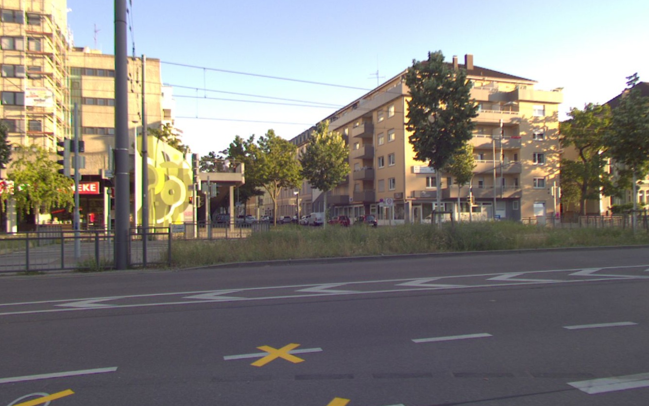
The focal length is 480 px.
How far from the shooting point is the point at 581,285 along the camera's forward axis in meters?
8.67

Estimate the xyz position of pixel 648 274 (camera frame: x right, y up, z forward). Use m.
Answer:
(6.52, -1.40, 9.81)

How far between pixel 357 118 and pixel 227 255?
5380cm

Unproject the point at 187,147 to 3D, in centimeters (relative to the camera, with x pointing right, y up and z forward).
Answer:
(-1462, 572, 5159)

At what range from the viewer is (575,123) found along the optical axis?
2277 inches

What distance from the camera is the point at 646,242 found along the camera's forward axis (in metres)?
16.5

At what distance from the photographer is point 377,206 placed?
173 ft

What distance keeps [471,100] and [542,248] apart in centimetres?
492

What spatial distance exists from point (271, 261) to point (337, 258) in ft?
5.61

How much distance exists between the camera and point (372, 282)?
9.36 m

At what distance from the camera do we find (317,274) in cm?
1040

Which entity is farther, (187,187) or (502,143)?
(502,143)

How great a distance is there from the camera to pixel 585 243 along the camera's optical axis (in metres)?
16.1

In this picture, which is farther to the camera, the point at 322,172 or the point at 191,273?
the point at 322,172

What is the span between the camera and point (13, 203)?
131 ft

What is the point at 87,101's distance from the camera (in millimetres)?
58770

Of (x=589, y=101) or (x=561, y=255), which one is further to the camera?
(x=589, y=101)

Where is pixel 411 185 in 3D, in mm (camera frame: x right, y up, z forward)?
(9477, 1864, 53025)

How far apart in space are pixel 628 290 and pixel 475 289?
247 centimetres

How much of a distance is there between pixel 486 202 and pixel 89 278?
5166 centimetres

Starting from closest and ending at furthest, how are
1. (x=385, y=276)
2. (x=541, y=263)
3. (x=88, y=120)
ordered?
1. (x=385, y=276)
2. (x=541, y=263)
3. (x=88, y=120)

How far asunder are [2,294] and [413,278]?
753 cm

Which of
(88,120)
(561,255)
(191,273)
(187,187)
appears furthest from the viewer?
(88,120)
